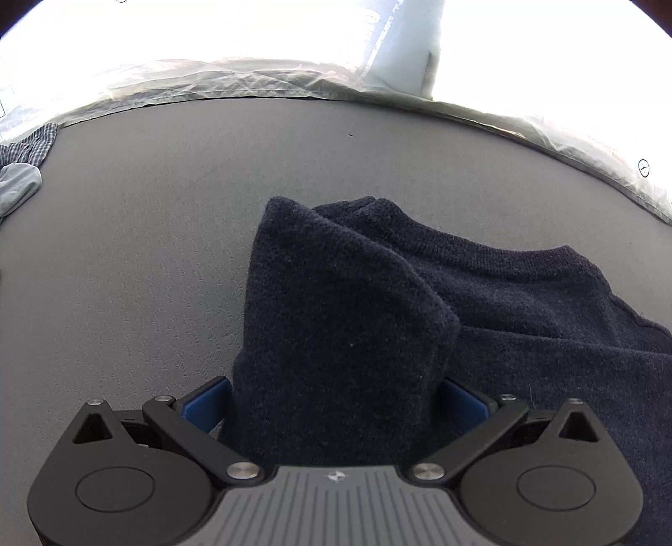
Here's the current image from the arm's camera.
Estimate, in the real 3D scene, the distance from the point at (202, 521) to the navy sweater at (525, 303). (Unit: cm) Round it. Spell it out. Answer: Nineteen centimetres
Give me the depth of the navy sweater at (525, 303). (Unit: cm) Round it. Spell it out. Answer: Seventeen centimetres
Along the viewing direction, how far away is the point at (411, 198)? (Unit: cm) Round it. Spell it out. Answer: Twenty-two centimetres
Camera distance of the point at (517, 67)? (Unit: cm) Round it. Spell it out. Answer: Twenty-two centimetres
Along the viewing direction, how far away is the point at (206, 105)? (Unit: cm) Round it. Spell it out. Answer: Thirty centimetres
